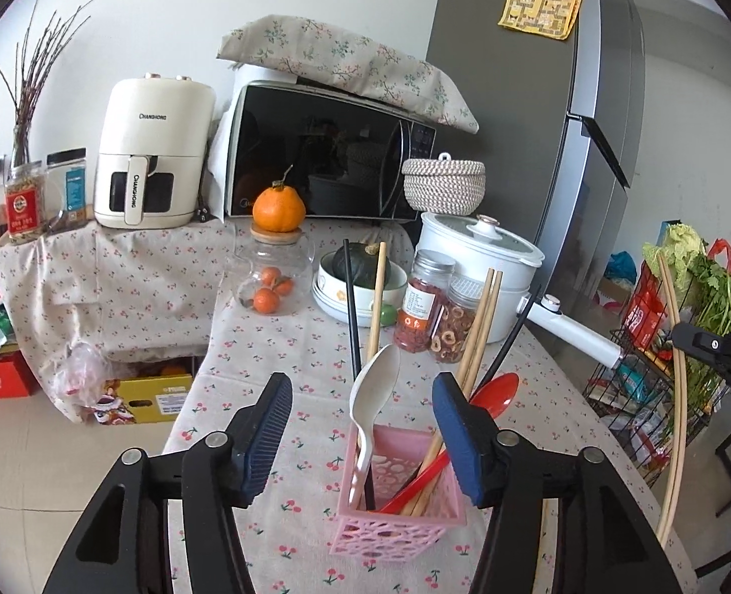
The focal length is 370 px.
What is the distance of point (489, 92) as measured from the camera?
2.202 ft

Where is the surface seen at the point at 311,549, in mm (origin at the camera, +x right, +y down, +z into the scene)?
(-43, 202, 182)

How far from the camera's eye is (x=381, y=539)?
0.525 ft

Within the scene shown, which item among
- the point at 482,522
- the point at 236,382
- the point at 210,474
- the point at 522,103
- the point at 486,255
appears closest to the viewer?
the point at 210,474

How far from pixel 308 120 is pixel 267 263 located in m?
0.279

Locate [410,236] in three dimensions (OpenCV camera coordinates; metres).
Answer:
(0.125, -0.168, 0.837)

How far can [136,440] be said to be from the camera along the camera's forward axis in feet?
1.560

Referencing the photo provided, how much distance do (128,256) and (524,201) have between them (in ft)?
2.865

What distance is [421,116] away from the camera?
593 millimetres

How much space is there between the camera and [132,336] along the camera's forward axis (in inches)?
18.37

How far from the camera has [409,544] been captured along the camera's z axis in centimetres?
16.2

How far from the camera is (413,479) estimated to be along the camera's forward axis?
19.2 cm

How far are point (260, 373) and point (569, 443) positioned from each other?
42.9 cm

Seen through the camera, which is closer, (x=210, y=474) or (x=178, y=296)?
(x=210, y=474)

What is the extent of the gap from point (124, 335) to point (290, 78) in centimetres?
56.2

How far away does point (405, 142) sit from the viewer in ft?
2.008

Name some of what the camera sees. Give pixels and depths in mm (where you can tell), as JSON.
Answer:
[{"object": "black microwave", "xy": [318, 158], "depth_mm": 545}, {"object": "pink holder", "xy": [397, 493]}, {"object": "white spoon", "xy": [371, 393]}, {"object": "cherry cloth", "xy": [293, 343], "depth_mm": 422}, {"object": "red spoon", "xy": [496, 393], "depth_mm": 189}, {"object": "tall grey fridge", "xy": [563, 113], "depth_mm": 522}]

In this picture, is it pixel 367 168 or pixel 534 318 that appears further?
pixel 367 168
